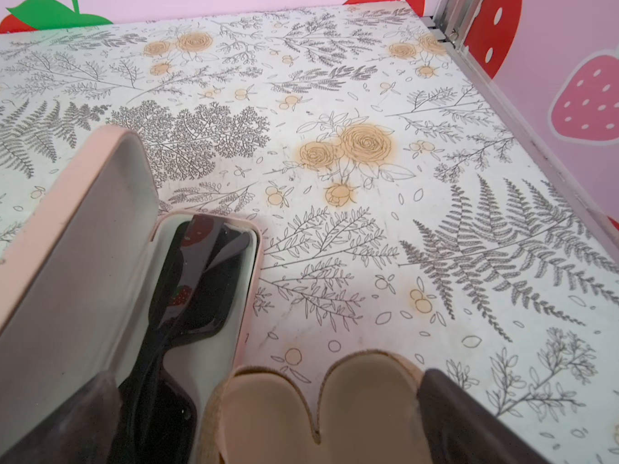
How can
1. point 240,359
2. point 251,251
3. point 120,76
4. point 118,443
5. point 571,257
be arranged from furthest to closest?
point 120,76 → point 571,257 → point 251,251 → point 240,359 → point 118,443

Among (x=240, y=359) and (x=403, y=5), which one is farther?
(x=403, y=5)

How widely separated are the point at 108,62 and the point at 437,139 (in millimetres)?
339

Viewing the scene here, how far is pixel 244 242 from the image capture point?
0.585 feet

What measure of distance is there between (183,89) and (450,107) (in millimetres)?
252

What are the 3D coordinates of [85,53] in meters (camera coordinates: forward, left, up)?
(0.305, 0.253, 0.188)

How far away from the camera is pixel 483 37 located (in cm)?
37.6

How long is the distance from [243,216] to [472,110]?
231 mm

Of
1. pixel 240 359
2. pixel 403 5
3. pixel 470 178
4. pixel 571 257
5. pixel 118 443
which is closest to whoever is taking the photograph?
pixel 118 443

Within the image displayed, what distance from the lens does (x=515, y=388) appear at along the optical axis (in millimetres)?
171

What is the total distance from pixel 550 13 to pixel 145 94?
384 millimetres

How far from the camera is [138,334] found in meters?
0.158

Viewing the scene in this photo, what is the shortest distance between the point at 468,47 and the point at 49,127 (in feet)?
1.532

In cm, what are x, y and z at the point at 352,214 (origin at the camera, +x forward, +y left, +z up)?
(21.9, -2.8, 1.2)

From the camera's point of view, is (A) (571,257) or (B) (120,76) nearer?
(A) (571,257)

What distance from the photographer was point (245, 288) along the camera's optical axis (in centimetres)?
17.9

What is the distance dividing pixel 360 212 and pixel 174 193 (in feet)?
0.442

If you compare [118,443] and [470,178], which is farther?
[470,178]

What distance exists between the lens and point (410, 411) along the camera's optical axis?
4.51 inches

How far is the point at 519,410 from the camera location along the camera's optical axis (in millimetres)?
166

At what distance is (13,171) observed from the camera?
21.0 centimetres

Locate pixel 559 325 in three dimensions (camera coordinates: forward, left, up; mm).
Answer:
(193, -135, -48)

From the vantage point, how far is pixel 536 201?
244 mm
